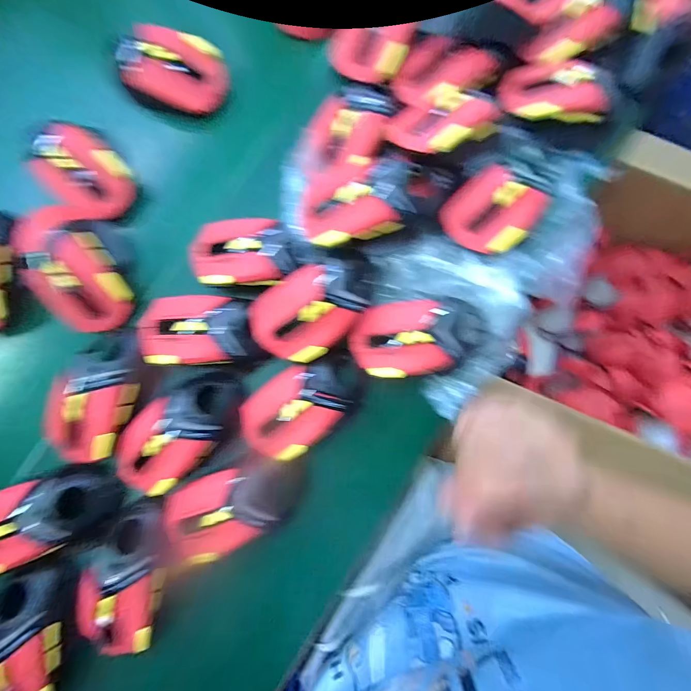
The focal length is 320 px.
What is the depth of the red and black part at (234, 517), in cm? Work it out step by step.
Opposite edges: (166, 538), (306, 469)
Physical span ≈ 13.5 cm
Span in pixels = √((306 − 166)² + (538 − 469)²) = 156 px
Distance = focal length × physical span / span in pixels = 320 × 13.5 / 156 = 27.7 cm
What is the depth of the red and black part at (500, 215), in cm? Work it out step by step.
Opposite edges: (518, 176), (464, 248)
Physical span ≈ 7.9 cm
Span in pixels = √((518 − 464)² + (248 − 176)²) = 90 px
Distance = focal length × physical span / span in pixels = 320 × 7.9 / 90 = 28.1 cm
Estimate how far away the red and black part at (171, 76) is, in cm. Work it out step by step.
Opposite edges: (114, 55), (229, 85)
Physical span ≈ 11.6 cm
Span in pixels = √((229 − 114)² + (85 − 55)²) = 119 px
Distance = focal length × physical span / span in pixels = 320 × 11.6 / 119 = 31.2 cm
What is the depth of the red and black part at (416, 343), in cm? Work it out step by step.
Opposite edges: (348, 346), (484, 328)
Physical span ≈ 12.1 cm
Span in pixels = √((484 − 348)² + (346 − 328)²) = 137 px
Distance = focal length × physical span / span in pixels = 320 × 12.1 / 137 = 28.3 cm
